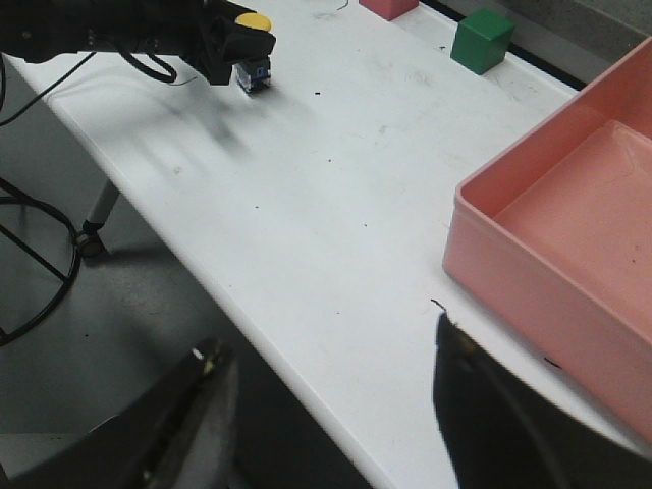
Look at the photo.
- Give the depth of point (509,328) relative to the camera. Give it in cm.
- 42.0 cm
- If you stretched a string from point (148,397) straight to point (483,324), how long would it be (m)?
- 0.377 m
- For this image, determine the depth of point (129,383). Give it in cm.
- 112.0 cm
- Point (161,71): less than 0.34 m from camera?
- no
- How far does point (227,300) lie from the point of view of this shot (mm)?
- 429 mm
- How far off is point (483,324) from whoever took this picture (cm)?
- 42.2 cm
